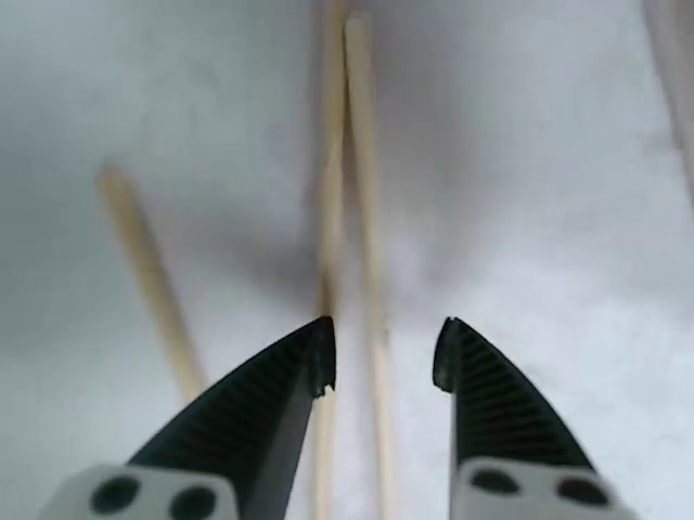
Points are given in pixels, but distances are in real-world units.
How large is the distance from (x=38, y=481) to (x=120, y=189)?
100 mm

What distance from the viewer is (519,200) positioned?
0.457ft

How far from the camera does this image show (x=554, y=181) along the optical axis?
0.455 ft

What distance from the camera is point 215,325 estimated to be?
0.476 ft

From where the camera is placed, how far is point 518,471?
79 mm

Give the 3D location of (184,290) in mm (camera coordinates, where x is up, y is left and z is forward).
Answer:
(-9, 49, 141)

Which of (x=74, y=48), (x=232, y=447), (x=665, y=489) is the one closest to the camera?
(x=232, y=447)

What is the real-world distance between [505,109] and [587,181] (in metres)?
0.032

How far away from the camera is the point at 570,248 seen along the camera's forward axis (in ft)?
0.473

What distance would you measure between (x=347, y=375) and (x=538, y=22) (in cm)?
11.3

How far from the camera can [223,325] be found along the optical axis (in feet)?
0.476

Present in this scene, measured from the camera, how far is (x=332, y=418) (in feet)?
0.512

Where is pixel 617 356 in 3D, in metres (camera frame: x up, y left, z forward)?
(-0.031, -0.082, 0.155)

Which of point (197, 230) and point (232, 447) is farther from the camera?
point (197, 230)

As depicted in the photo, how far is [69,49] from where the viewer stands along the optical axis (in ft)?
0.403

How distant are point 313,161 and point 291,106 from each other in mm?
15

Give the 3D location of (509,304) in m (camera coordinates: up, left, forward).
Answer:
(-0.013, -0.046, 0.148)

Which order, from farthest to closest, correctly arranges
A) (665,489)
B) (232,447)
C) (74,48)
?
1. (665,489)
2. (74,48)
3. (232,447)

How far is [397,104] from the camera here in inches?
5.11

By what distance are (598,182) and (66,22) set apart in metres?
0.147

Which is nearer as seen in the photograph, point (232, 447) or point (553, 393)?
point (232, 447)

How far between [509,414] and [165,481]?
0.062 metres

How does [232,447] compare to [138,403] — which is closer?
[232,447]
